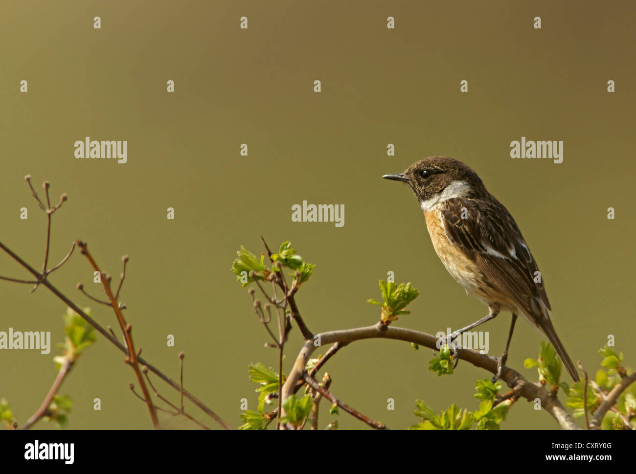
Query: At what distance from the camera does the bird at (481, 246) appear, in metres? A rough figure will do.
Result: 0.41 metres
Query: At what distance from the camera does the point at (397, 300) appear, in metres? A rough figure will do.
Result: 0.25 metres
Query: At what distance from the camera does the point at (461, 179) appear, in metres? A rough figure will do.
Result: 0.44 metres
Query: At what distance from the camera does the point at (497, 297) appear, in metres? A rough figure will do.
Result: 0.41 metres
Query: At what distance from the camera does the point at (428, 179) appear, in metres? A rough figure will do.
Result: 0.44 metres
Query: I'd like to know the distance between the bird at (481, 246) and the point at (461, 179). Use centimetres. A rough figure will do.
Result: 4 centimetres
